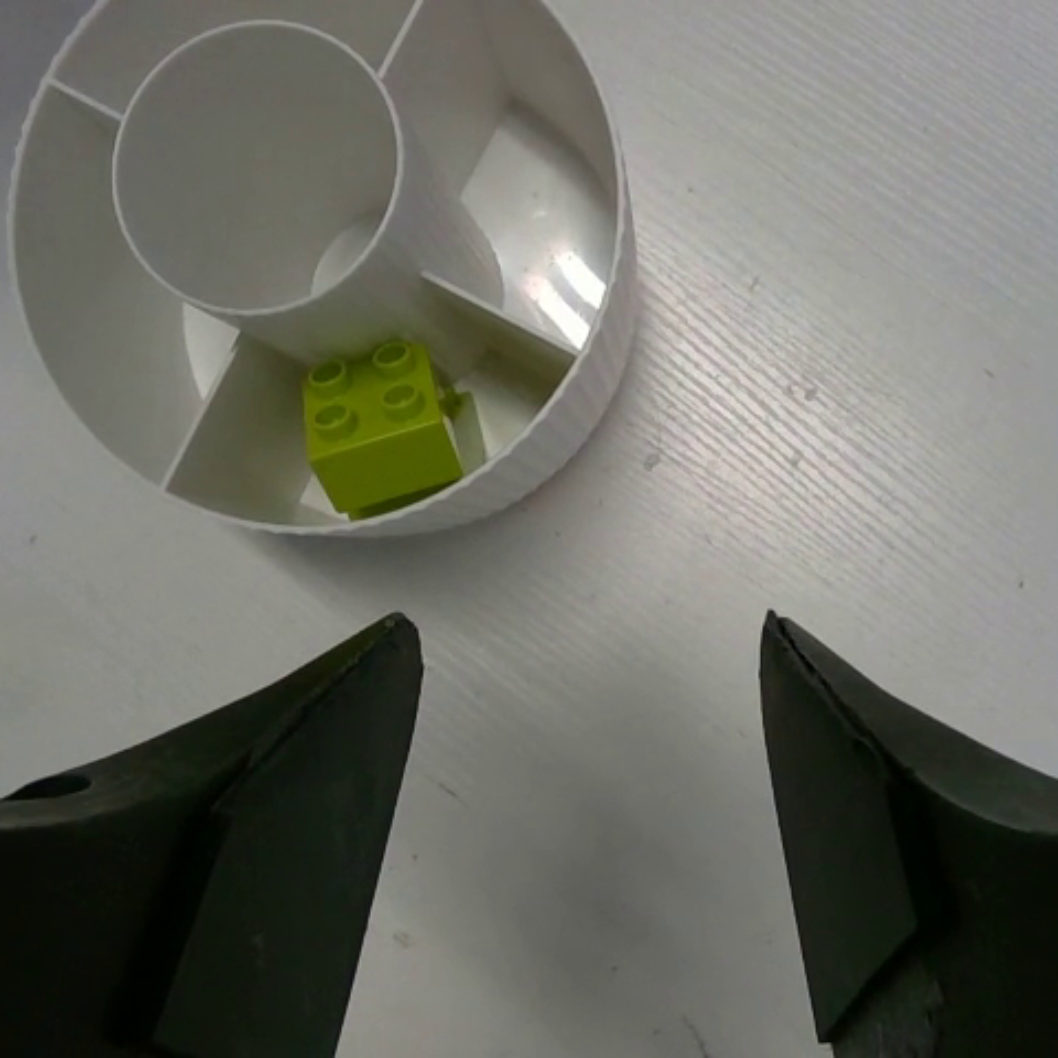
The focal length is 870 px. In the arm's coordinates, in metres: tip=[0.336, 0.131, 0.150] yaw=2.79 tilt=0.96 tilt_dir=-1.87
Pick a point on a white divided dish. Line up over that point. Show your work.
White divided dish: at (263, 188)
Where the gripper would land: (632, 621)
Offset right in the picture ≈ -0.092 m
Offset up in the picture ≈ 0.112 m
Picture right, in the arm's axes = (cos(yaw), sin(yaw)) = (cos(2.79), sin(2.79)) = (-0.939, 0.344)
Picture up, in the arm's axes = (-sin(yaw), cos(yaw)) = (-0.344, -0.939)
Move = offset right * picture right + offset up * picture up = -0.092 * (-0.939, 0.344) + 0.112 * (-0.344, -0.939) = (0.048, -0.137) m
Goal = tip + move = (0.336, 0.131) + (0.048, -0.137) = (0.384, -0.006) m
Length of the move = sqrt(0.048^2 + (-0.137)^2) = 0.145 m
Already lined up (within 0.02 m)? 0.145 >= 0.02, so no
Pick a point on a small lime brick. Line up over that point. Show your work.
Small lime brick: at (382, 446)
Where the gripper would land: (632, 621)
Offset right in the picture ≈ -0.051 m
Offset up in the picture ≈ 0.041 m
Picture right, in the arm's axes = (cos(yaw), sin(yaw)) = (cos(2.79), sin(2.79)) = (-0.939, 0.344)
Picture up, in the arm's axes = (-sin(yaw), cos(yaw)) = (-0.344, -0.939)
Move = offset right * picture right + offset up * picture up = -0.051 * (-0.939, 0.344) + 0.041 * (-0.344, -0.939) = (0.034, -0.056) m
Goal = tip + move = (0.336, 0.131) + (0.034, -0.056) = (0.370, 0.075) m
Length of the move = sqrt(0.034^2 + (-0.056)^2) = 0.066 m
Already lined up (within 0.02 m)? 0.066 >= 0.02, so no
